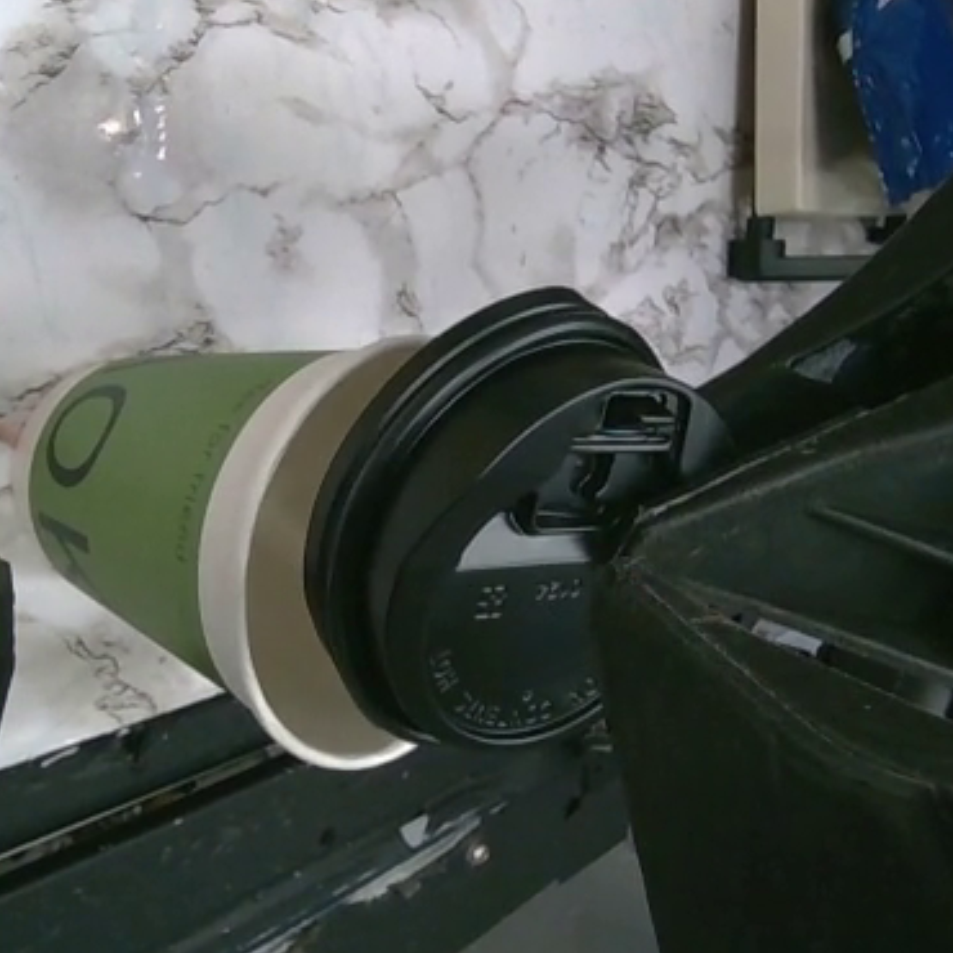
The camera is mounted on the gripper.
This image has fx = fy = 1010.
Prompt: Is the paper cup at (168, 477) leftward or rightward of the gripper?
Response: left

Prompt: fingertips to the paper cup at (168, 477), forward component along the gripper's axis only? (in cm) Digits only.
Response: 4.2

